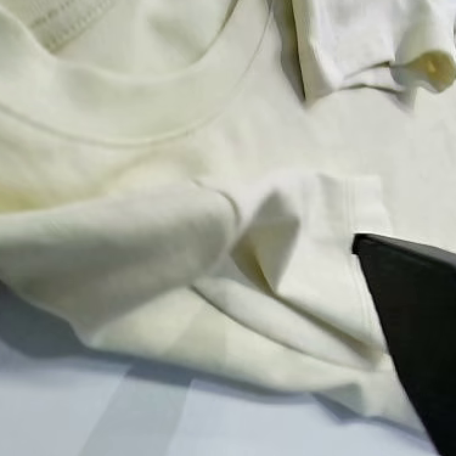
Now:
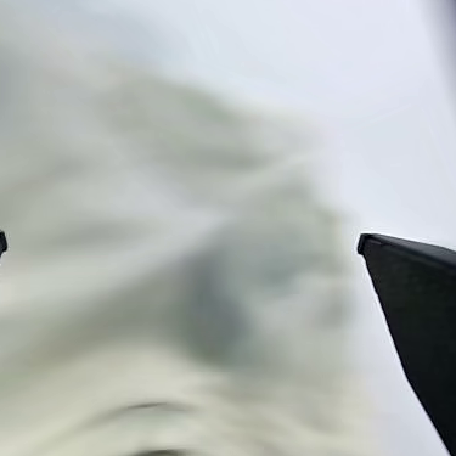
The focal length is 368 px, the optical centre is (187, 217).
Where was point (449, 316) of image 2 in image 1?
on the gripper
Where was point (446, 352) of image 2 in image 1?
on the gripper
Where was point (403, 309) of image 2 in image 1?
on the gripper
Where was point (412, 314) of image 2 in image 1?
on the gripper
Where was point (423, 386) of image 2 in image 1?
on the gripper
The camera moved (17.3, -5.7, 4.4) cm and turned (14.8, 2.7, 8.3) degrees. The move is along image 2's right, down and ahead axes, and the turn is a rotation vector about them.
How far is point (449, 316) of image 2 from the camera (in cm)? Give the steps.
In image 1: it moves with the camera, so can't triangulate
Estimated depth ≈ 6.7 cm
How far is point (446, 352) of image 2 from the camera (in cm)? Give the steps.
In image 1: it moves with the camera, so can't triangulate
Estimated depth ≈ 6.7 cm
